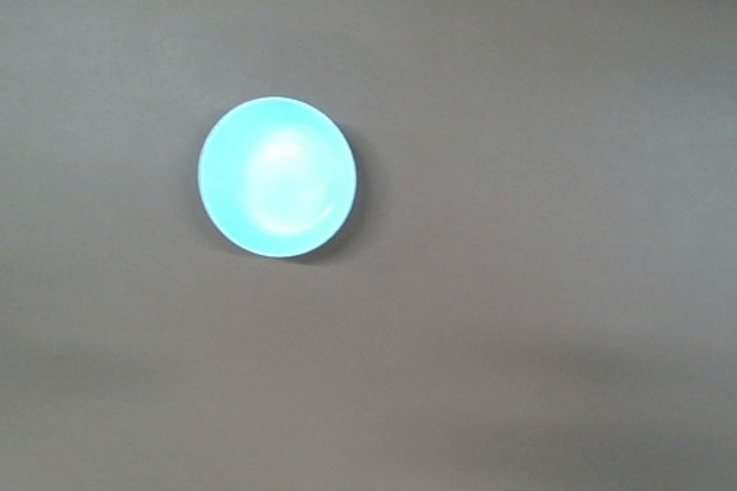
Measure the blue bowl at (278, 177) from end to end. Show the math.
True span ≈ 12.2 cm
Opposite edges: (277, 97), (277, 257)
Span in pixels = 257 − 97 = 160 px
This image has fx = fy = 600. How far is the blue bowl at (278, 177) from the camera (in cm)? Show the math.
Distance = focal length × true span ÷ span in pixels = 600 × 12.2 ÷ 160 = 45.8 cm
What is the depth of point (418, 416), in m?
0.530
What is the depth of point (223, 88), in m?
0.482
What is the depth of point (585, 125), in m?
0.479
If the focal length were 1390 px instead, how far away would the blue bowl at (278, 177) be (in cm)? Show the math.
Distance = focal length × true span ÷ span in pixels = 1390 × 12.2 ÷ 160 = 106.0 cm
